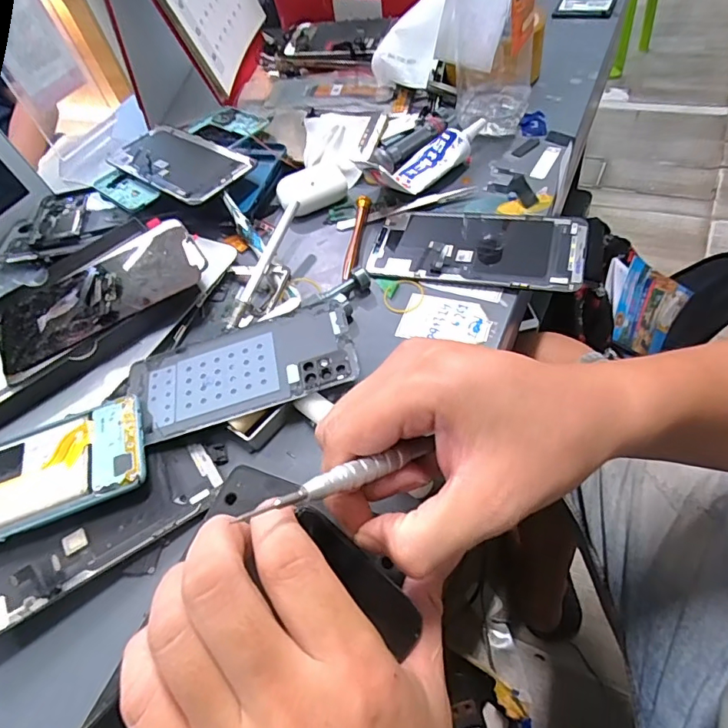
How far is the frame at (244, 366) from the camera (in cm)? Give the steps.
Opposite edges: (140, 408), (352, 341)
True span ≈ 14.4 cm
Span in the image = √((352 − 140)² + (408 − 341)²) = 222 px
Focal length ≈ 490 px
Distance = focal length × true span ÷ span in the image = 490 × 14.4 ÷ 222 = 31.8 cm
